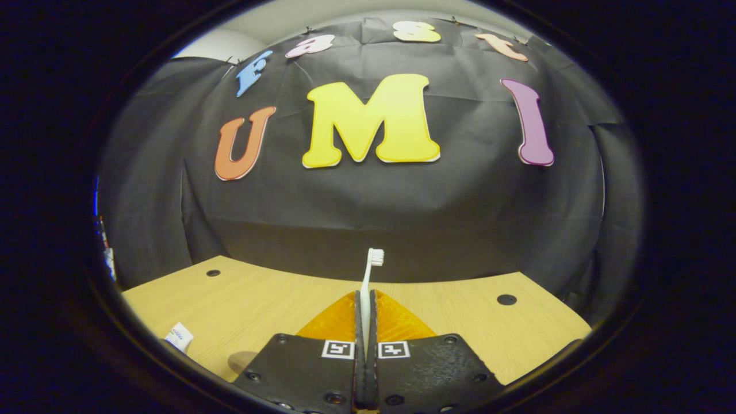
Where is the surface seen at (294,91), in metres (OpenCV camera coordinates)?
(-0.267, -0.474, 0.464)

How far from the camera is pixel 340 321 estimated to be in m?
0.091

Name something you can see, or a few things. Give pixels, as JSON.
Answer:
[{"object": "coaster", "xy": [241, 359]}]

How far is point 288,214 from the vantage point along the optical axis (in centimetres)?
46.6

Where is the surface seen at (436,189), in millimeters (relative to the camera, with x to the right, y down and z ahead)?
(151, -59, 402)

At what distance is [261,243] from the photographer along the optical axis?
49.0 cm

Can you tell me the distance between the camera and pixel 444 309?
324 millimetres

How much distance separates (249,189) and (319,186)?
0.250 meters

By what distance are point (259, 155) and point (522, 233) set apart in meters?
0.825

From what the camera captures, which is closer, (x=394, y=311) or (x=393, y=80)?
(x=394, y=311)

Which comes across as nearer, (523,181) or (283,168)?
(523,181)

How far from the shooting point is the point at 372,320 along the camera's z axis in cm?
9.3

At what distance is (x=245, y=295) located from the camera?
0.366 meters

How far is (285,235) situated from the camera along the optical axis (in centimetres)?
46.9

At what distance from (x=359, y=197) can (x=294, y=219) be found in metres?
0.190

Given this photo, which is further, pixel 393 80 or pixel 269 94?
pixel 269 94

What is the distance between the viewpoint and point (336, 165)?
1.485 ft

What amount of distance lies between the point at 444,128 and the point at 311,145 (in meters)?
0.354
